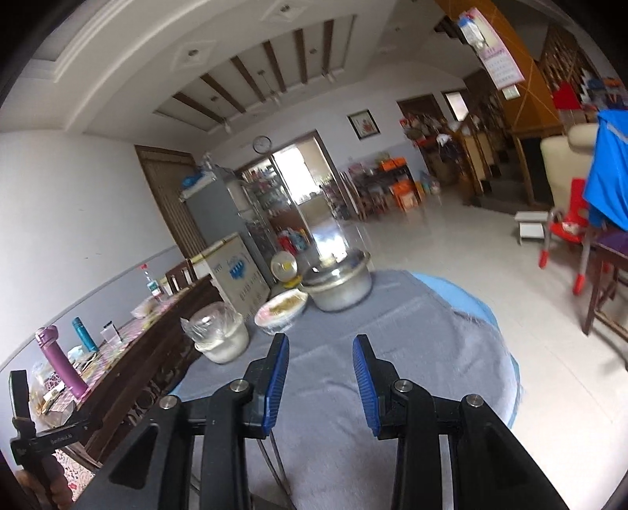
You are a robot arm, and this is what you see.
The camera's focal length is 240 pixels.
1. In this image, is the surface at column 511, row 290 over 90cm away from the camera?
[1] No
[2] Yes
[2]
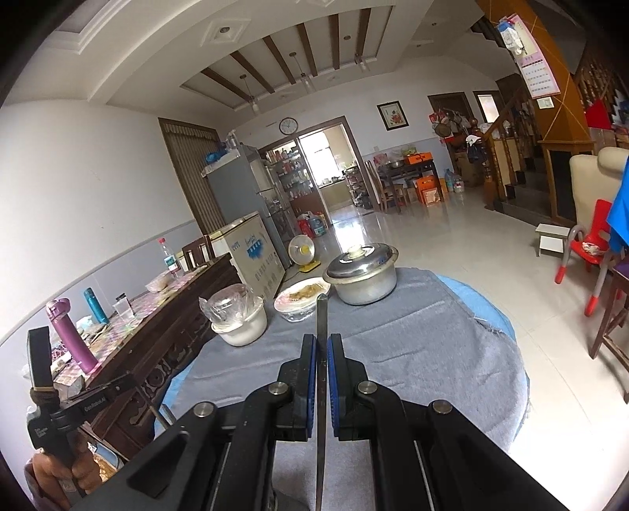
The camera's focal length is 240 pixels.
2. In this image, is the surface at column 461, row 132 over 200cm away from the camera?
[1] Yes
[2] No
[1]
